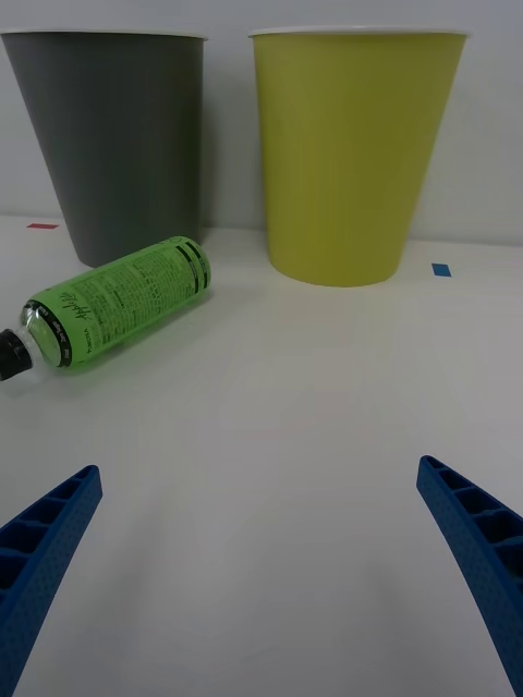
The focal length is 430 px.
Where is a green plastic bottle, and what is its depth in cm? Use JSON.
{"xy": [84, 318], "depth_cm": 31.3}
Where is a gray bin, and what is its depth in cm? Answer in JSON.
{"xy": [120, 142], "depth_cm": 41.4}
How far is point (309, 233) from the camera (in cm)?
44.4
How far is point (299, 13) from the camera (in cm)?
47.7
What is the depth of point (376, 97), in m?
0.357
